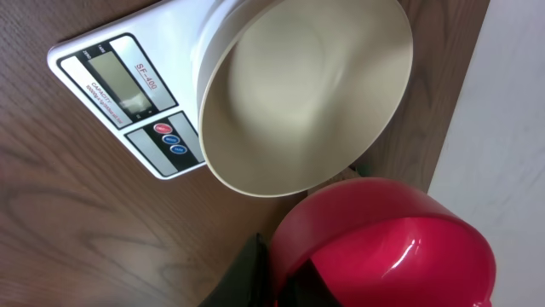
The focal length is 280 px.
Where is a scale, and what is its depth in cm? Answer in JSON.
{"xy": [137, 67], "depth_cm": 20.3}
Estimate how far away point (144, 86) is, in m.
0.215
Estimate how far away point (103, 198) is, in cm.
28.8
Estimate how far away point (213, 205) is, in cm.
37.2
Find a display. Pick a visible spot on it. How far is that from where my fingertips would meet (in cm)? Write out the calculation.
Where the fingertips would meet: pixel (272, 251), depth ≈ 9.5 cm
Display: pixel (111, 69), depth ≈ 19.8 cm
Forward = object depth − fingertip depth = 19.8 − 9.5 = 10.3 cm
Right of the fingertips ≈ -11.7 cm
Down from the fingertips ≈ -9.4 cm
Total distance = √(forward² + right² + down²) = √(10.3² + (-11.7)² + (-9.4)²) = 18.2 cm
